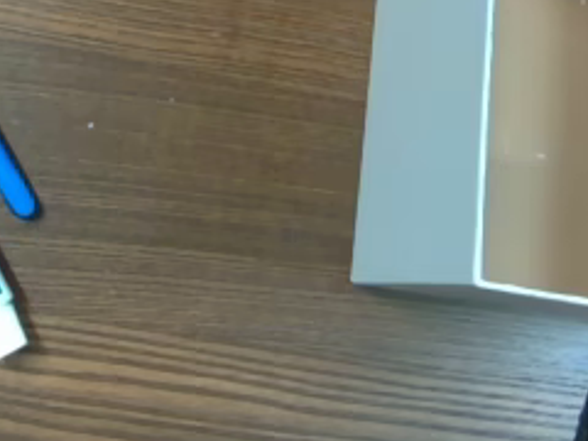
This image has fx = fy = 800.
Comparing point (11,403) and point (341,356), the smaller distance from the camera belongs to point (11,403).
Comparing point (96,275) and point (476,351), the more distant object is point (476,351).
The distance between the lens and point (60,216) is 0.332 m.
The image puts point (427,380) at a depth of 0.381 m.
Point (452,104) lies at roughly 0.304 m from the camera.
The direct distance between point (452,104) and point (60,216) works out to 0.166 m.
